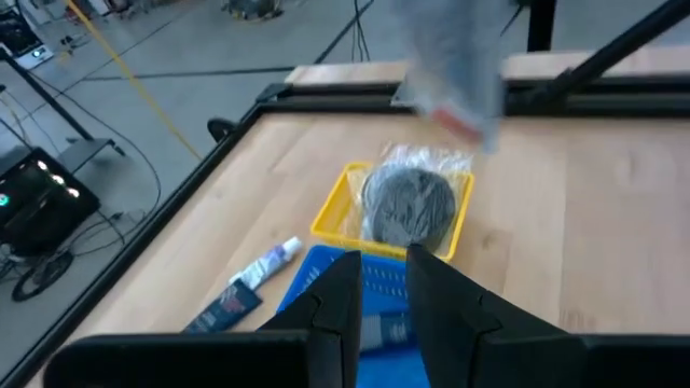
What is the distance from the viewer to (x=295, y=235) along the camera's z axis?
45.8cm

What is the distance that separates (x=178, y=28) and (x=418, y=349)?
231.00 inches

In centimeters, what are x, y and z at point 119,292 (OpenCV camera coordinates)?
(-31.4, 13.0, 47.4)

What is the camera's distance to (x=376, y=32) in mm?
3090

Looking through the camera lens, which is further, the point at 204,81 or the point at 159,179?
the point at 204,81

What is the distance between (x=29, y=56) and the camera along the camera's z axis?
4.548 meters

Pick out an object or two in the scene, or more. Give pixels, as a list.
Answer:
- dark mesh puff (409,202)

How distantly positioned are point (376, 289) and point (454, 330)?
0.992 feet

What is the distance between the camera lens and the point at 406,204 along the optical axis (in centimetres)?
35.8

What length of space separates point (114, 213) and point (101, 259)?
1.234 feet

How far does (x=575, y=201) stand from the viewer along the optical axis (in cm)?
37.9

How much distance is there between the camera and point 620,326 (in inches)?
11.30

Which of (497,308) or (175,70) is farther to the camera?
(175,70)

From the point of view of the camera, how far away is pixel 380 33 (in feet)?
10.028

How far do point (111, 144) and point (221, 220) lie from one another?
283.7 cm

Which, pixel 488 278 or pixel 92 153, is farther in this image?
pixel 92 153

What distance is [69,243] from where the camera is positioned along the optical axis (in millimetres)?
2115

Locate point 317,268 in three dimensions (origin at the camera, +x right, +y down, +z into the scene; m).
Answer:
(-0.031, 0.074, 0.362)
